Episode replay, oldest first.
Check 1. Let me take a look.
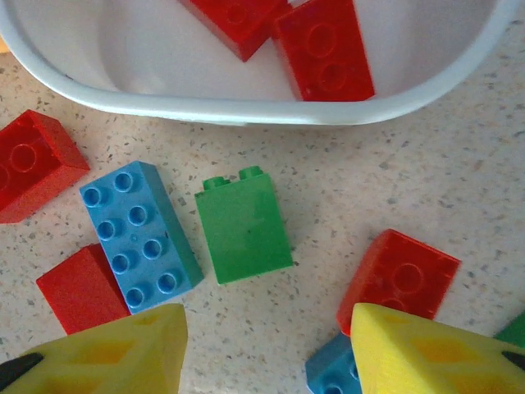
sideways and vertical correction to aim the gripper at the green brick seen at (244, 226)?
0.9 centimetres to the left and 0.6 centimetres up, then it's aligned.

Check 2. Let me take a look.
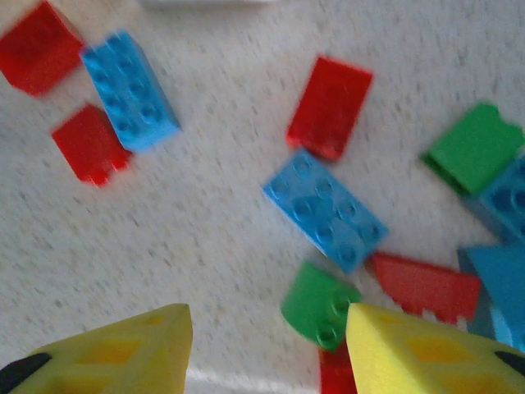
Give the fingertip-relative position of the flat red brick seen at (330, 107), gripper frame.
Roughly 3.2 centimetres to the right, 4.2 centimetres up and 10.2 centimetres forward.

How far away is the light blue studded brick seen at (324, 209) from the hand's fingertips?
It measures 8.3 centimetres.

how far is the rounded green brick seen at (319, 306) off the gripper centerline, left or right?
Just about 2.5 centimetres to the right.

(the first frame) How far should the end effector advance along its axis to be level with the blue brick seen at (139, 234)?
5.3 centimetres or so.

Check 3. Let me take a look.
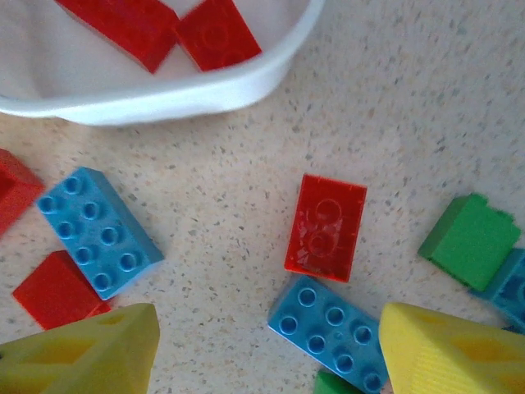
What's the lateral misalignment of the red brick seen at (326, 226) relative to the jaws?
2.9 centimetres to the right or so.

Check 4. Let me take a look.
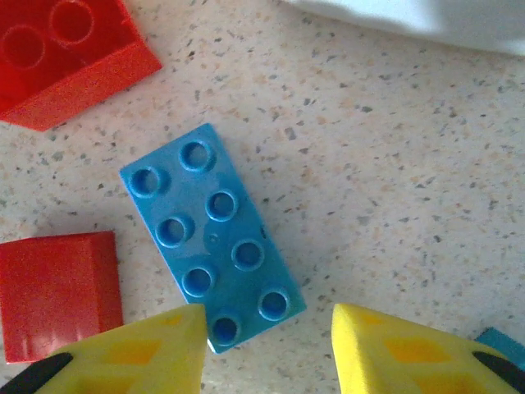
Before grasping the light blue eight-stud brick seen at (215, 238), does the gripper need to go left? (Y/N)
Y.

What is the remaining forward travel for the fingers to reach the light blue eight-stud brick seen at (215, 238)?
Approximately 1.4 centimetres.

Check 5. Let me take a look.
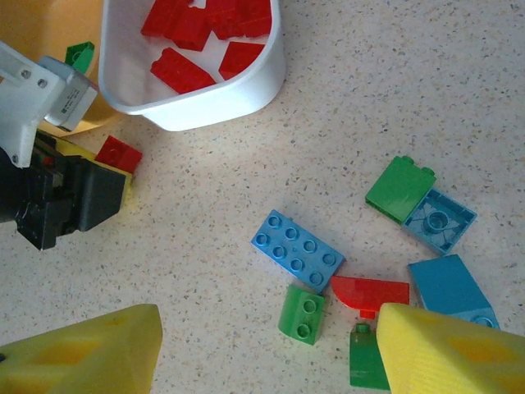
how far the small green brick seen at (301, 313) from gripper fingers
Around 12.7 centimetres, I'd say.

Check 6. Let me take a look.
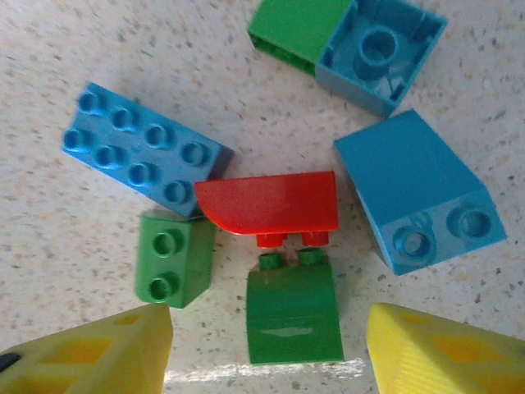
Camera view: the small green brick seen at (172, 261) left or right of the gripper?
Should be left.

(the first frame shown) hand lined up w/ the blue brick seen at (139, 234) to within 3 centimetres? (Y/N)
N.

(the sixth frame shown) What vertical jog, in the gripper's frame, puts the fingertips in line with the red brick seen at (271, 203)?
Shift 2.4 centimetres up to line up.

